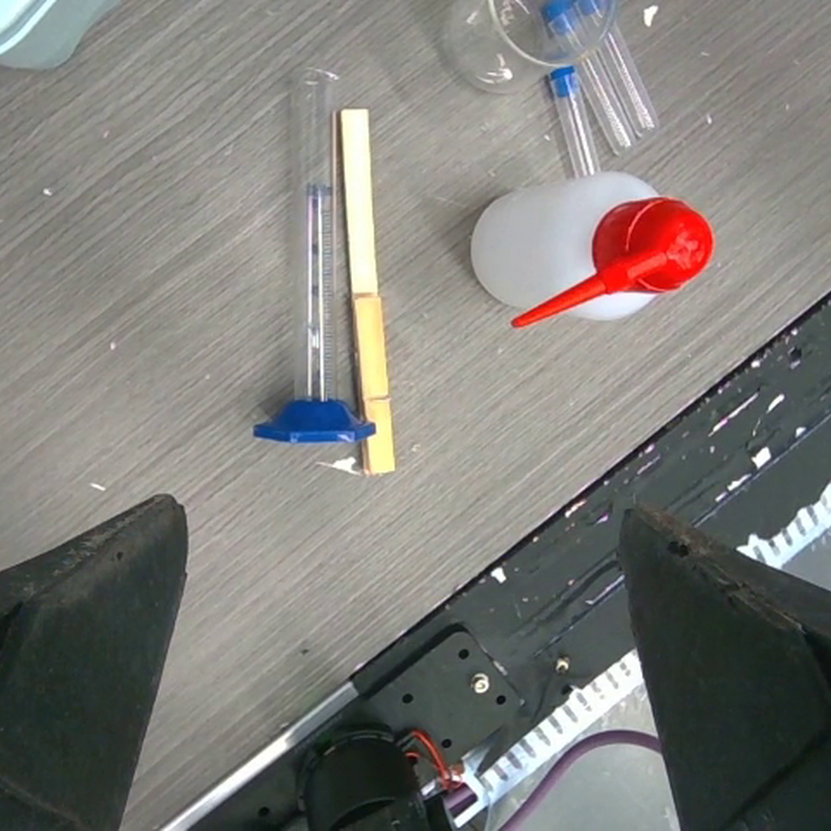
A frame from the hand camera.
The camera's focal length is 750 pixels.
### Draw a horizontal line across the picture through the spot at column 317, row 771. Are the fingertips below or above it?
above

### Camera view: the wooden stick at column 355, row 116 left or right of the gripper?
left

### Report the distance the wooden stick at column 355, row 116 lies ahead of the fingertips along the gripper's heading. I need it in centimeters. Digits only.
24.9

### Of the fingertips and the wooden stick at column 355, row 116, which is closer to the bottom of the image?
the fingertips

